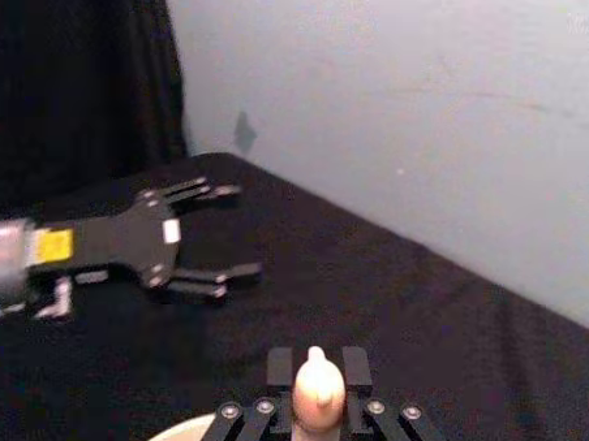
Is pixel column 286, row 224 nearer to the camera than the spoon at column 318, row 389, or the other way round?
spoon at column 318, row 389
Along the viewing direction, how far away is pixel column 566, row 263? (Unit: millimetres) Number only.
436
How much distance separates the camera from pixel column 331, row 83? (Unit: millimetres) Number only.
601
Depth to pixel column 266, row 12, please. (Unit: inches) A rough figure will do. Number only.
26
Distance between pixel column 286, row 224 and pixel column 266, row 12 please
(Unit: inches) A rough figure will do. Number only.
11
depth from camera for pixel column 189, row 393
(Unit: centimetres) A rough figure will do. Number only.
40
